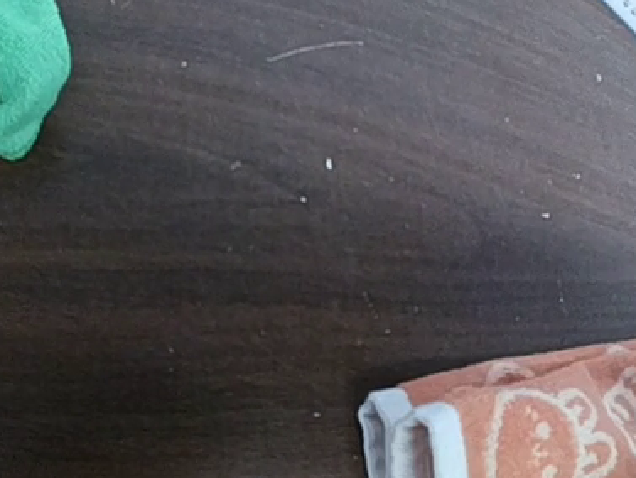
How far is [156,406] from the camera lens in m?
0.165

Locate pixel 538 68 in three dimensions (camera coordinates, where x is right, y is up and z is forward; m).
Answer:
(0.137, 0.109, 0.328)

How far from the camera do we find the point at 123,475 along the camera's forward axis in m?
0.152

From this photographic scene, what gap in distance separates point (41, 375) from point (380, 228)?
13.7 cm

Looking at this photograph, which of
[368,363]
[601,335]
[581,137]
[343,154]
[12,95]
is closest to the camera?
[12,95]

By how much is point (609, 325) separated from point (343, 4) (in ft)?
0.699

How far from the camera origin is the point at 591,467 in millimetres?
183

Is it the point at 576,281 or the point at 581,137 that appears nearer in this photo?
the point at 576,281

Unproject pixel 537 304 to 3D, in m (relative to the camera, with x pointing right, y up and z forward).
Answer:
(0.102, -0.029, 0.248)

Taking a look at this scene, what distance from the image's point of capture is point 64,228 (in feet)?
0.571

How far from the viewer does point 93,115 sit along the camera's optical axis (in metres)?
0.194

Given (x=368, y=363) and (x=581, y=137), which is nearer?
(x=368, y=363)

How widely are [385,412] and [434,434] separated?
0.021 metres

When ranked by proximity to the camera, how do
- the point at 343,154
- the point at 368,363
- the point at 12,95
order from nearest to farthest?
the point at 12,95
the point at 368,363
the point at 343,154

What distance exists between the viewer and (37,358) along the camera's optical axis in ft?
0.508

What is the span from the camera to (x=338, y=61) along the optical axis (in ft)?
0.831

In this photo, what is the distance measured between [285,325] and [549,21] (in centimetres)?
30.6

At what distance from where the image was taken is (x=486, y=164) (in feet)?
0.882

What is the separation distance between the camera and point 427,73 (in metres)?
0.277

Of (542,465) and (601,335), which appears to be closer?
(542,465)

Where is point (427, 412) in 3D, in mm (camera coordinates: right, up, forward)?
(34, -54, 169)

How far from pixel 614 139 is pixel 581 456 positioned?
0.237 metres

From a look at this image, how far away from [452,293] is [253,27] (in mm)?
144
